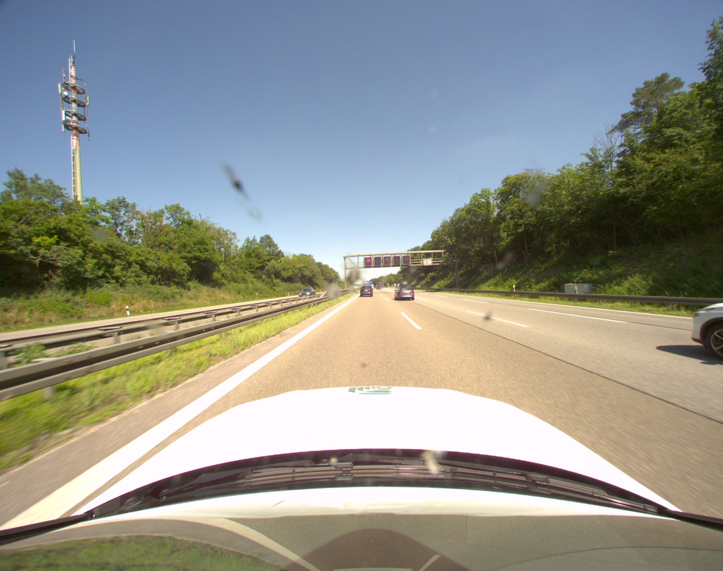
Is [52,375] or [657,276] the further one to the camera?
[657,276]

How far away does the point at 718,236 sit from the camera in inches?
689

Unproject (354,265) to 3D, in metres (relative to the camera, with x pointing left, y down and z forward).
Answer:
(2.56, -3.80, 55.18)

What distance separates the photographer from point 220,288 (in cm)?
5186

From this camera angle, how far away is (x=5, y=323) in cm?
1903

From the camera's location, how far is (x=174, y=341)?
5160mm

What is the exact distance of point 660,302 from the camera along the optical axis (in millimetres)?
15368

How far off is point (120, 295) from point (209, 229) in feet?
96.2

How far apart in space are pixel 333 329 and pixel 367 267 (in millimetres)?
46144

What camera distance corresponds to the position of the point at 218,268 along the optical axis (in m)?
51.3

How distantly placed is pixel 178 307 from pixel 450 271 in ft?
193

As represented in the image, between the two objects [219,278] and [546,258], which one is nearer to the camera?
[546,258]

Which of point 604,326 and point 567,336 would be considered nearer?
point 567,336

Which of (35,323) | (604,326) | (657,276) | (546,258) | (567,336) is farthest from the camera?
(546,258)

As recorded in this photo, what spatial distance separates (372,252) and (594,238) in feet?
116

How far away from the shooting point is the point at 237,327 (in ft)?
24.7

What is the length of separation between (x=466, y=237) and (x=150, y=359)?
167 ft

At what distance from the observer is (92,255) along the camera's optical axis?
1152 inches

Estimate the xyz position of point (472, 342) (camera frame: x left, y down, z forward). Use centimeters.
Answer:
(-271, 149, 696)

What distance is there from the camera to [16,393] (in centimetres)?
280

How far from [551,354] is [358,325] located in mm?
6299

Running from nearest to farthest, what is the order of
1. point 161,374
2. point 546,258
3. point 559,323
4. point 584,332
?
point 161,374 → point 584,332 → point 559,323 → point 546,258

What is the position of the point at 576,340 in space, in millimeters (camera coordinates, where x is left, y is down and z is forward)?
(-5323, 1402, 6857)
